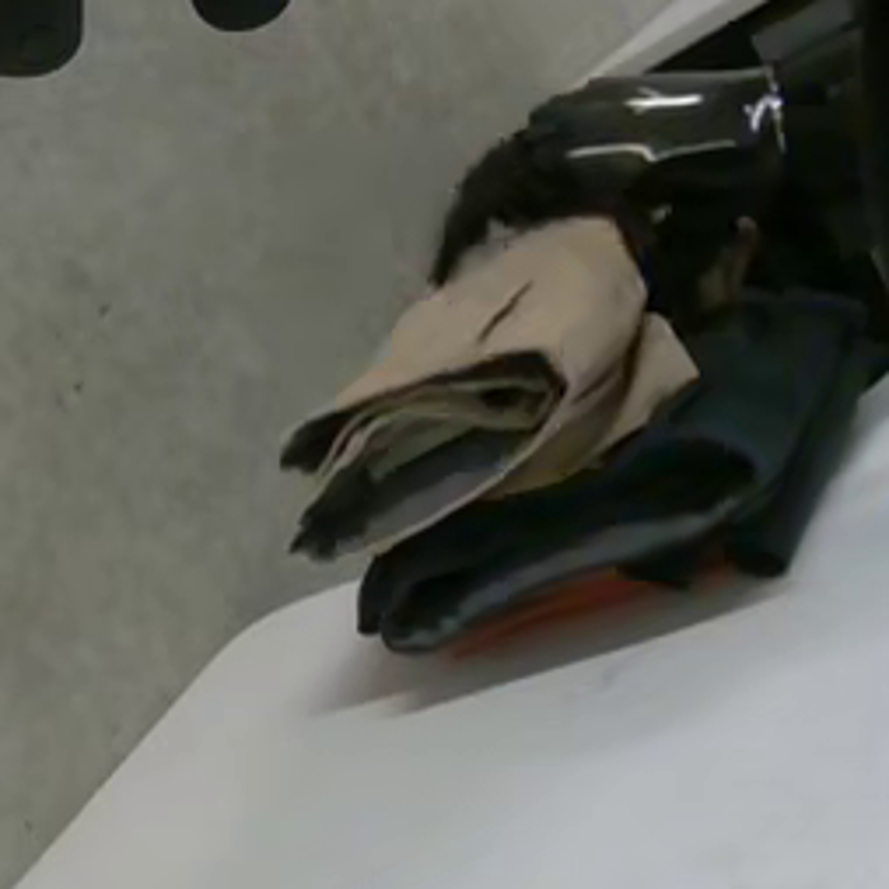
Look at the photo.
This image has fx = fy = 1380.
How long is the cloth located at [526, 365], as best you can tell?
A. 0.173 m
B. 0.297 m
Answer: A
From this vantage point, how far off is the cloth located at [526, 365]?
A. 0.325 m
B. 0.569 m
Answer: B
